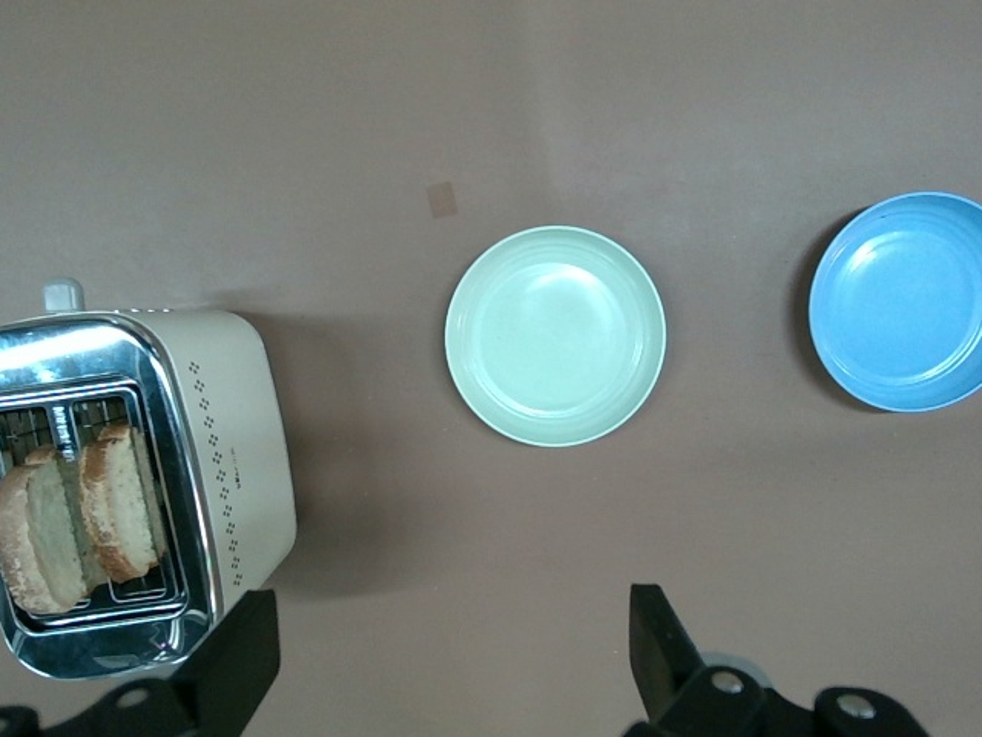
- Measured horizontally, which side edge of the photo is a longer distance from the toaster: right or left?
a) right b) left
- a
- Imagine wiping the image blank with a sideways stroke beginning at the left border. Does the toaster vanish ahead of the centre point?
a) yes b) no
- a
